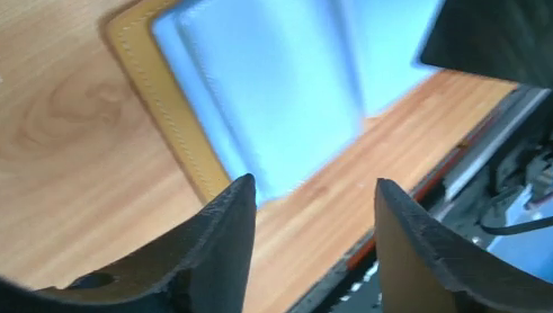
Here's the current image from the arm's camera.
camera to the surface at <310, 143> distance pls
Answer in a sentence.

Relative to the camera, the surface at <310, 143> sits at a depth of 21.2 cm.

Which has the lower depth value, the surface at <101, 134> or the surface at <184, 189>? Answer in a sentence.

Looking at the surface at <101, 134> and the surface at <184, 189>, the camera sits closer to the surface at <101, 134>.

What's the length of the vector from the surface at <27, 87> to the surface at <315, 214>? Answer in a sentence.

The distance of the surface at <27, 87> from the surface at <315, 214> is about 15.3 cm.

